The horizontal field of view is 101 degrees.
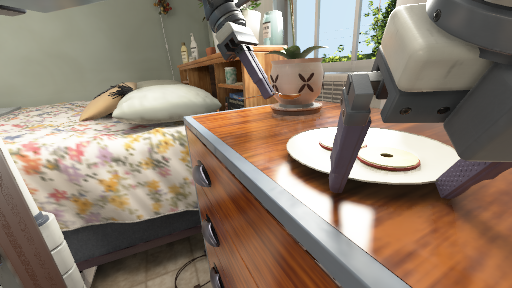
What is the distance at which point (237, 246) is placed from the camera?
1.171 feet

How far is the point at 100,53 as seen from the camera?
1808mm

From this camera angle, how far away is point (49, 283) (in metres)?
0.42

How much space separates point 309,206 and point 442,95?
0.13 metres

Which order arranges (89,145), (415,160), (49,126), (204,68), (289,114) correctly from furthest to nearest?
1. (204,68)
2. (49,126)
3. (89,145)
4. (289,114)
5. (415,160)

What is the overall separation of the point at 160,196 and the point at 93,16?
176.4 cm

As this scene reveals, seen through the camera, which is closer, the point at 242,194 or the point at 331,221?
the point at 331,221

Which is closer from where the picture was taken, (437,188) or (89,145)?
(437,188)

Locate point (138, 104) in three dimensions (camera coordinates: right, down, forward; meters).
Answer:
(-0.472, -0.159, 0.849)

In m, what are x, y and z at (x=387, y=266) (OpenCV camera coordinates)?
(0.080, 0.074, 0.128)

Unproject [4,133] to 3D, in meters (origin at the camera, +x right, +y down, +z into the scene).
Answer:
(-1.059, -0.044, 0.890)

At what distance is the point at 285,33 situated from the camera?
1.18 m

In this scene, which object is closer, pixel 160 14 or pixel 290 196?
pixel 290 196

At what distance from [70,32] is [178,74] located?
85.0 centimetres

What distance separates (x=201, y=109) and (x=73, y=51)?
1.59 meters

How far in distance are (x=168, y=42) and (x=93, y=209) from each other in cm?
172.0

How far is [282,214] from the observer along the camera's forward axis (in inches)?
7.47

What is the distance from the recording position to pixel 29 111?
55.45 inches

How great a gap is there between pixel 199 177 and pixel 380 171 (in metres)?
0.35

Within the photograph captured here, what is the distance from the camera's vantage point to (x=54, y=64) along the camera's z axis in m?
1.70

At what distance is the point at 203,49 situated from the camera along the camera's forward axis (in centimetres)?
217.7

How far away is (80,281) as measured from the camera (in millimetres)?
581

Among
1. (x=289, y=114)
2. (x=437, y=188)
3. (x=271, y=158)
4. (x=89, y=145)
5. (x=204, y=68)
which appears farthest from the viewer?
(x=204, y=68)
